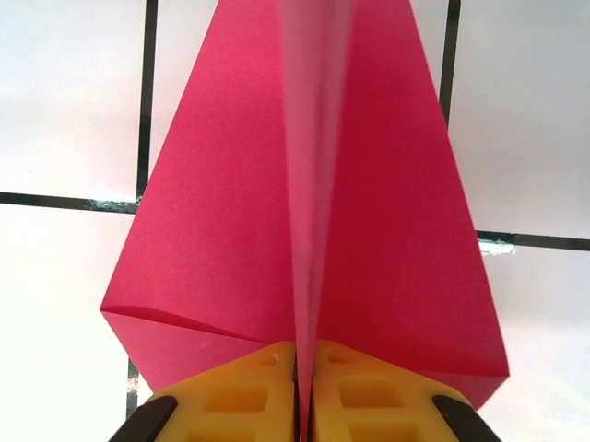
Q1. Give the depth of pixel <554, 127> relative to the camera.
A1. Pixel <554, 127> sits about 120 millimetres away.

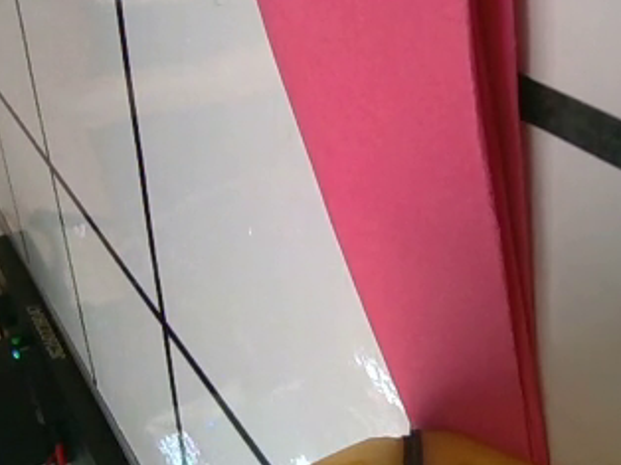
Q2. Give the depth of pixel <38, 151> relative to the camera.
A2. Pixel <38, 151> sits about 286 millimetres away.

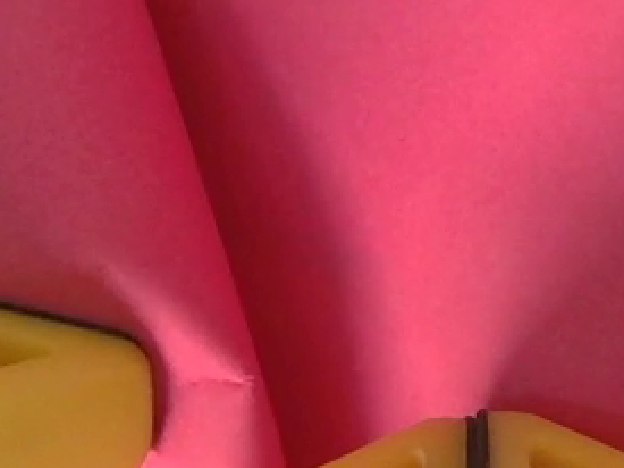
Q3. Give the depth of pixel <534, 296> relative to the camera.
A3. Pixel <534, 296> sits about 89 millimetres away.

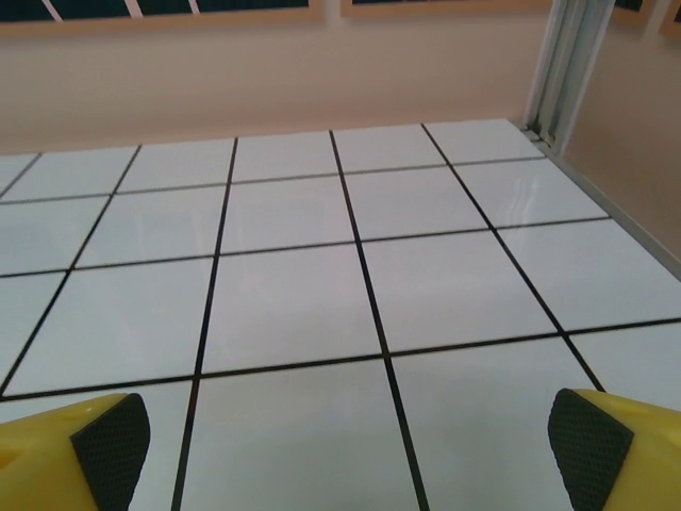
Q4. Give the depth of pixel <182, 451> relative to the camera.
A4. Pixel <182, 451> sits about 189 millimetres away.

